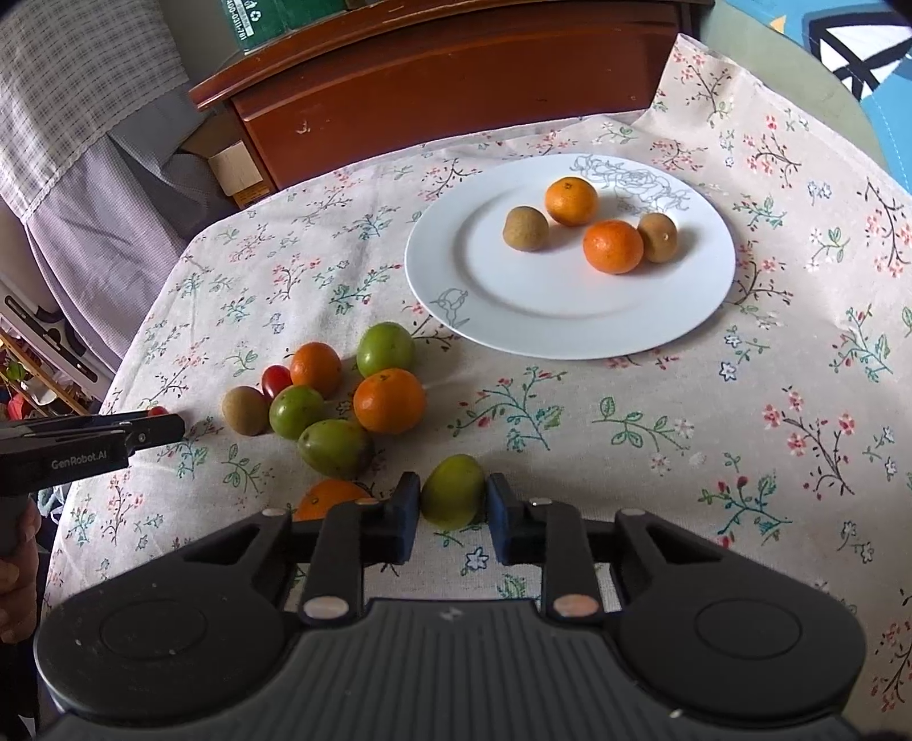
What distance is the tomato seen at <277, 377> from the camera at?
around 22.6 cm
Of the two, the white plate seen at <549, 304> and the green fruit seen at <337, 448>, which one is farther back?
the white plate
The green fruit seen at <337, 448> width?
around 3.2 cm
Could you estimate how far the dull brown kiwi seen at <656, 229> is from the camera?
around 20.4 cm
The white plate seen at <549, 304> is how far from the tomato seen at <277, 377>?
around 15.5 cm
